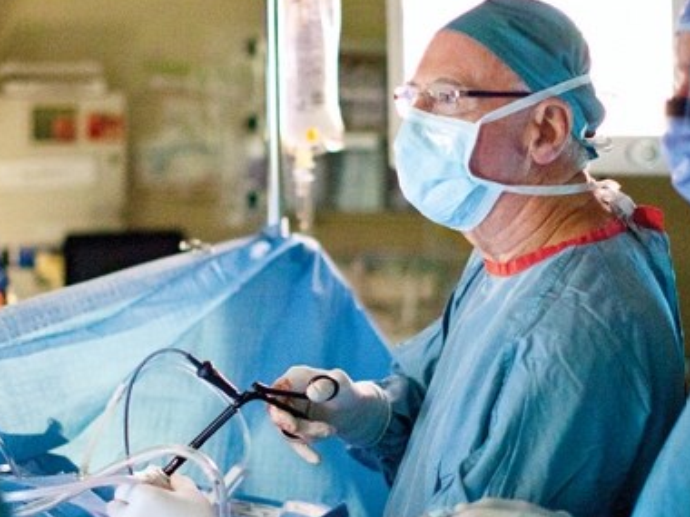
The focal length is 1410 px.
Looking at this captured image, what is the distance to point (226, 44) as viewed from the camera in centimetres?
422

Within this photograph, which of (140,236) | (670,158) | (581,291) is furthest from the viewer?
(140,236)

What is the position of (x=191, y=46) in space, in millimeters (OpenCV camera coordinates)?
(-457, -631, 4219)

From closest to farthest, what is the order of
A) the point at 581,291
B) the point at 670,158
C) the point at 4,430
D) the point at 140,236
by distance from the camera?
1. the point at 670,158
2. the point at 581,291
3. the point at 4,430
4. the point at 140,236

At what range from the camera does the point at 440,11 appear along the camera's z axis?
349 centimetres

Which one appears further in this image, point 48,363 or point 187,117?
point 187,117

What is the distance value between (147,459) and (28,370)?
222mm

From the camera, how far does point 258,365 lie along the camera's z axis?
7.32ft

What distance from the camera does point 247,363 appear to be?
221 cm

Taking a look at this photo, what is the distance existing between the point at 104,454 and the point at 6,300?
3.02 feet

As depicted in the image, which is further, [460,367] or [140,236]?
[140,236]

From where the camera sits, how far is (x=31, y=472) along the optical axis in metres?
2.04

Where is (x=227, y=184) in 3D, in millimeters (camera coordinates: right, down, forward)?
(-350, -222, 4220)

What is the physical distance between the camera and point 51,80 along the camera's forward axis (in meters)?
4.08

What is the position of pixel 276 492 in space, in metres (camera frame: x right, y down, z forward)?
(-0.10, 0.36, 2.16)

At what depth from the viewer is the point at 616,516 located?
161cm

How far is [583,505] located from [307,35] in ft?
4.15

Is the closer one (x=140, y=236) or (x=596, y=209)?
(x=596, y=209)

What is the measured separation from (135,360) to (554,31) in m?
0.78

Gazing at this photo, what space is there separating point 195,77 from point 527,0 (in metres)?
2.47

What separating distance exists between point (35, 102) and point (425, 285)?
1.25 meters

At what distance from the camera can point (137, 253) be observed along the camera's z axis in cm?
389

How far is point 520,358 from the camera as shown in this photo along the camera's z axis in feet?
5.41
